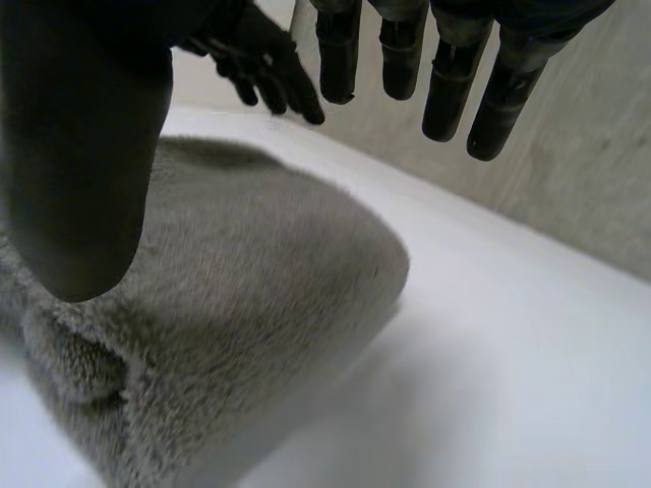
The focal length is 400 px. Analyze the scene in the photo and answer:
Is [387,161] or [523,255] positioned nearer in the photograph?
[523,255]

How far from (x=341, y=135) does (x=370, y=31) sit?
0.208m

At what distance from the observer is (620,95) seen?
1.762ft

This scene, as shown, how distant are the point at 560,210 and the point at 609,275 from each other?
0.117 m

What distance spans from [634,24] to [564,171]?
19.8cm

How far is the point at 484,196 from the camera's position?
2.220 feet

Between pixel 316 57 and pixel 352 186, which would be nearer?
pixel 352 186

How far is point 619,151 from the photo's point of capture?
54.6 cm

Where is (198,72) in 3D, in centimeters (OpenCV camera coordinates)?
(-24.1, -33.0, 78.2)

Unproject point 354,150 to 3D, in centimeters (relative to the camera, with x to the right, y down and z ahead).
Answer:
(6.7, -18.4, 82.5)

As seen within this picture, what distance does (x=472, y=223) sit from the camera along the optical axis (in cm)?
58.1

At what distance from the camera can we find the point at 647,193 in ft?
1.749

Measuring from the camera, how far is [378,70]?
0.770 meters

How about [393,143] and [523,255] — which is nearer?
[523,255]

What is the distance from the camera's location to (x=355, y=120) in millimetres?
827

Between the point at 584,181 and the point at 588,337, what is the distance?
12.88 inches

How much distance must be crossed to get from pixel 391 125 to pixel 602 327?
52.1 cm

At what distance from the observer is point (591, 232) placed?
58.1cm

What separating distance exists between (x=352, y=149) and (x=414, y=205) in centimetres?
28.9

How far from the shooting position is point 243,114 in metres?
0.853

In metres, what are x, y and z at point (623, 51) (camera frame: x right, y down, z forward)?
(0.401, -0.253, 0.529)
